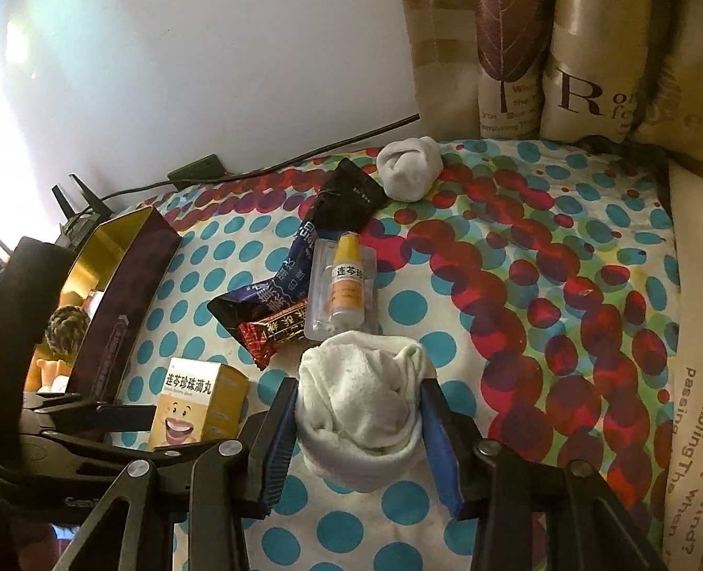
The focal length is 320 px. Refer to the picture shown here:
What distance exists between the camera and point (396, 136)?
0.30m

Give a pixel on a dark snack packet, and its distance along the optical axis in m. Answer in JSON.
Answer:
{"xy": [297, 269], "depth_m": 0.202}

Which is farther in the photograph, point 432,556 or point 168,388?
point 168,388

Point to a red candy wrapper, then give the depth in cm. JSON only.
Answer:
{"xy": [270, 334], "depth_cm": 18.4}

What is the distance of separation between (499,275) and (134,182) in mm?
532

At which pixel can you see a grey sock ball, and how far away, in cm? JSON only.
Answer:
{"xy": [408, 168], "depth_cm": 22.9}

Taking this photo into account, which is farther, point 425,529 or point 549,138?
point 549,138

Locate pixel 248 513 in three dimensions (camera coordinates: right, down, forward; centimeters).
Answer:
(-2.6, 5.5, 6.1)

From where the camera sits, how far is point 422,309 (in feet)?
0.62

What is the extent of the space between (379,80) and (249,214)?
0.18 m

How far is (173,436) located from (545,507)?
18.7cm

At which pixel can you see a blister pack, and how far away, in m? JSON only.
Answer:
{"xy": [343, 284], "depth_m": 0.182}

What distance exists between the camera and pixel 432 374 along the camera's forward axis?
116 millimetres

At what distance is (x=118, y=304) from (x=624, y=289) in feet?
1.29

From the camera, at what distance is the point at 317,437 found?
0.10 m

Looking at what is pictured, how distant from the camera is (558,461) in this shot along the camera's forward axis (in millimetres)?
116

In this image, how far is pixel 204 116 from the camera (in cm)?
31.6

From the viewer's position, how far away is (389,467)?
9.5 centimetres

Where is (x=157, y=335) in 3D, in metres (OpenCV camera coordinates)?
(-0.176, 0.042, 0.249)

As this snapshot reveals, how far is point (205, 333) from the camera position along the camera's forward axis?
0.759 feet

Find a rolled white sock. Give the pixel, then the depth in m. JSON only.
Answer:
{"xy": [359, 410], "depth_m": 0.096}

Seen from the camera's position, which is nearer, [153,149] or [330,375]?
[330,375]
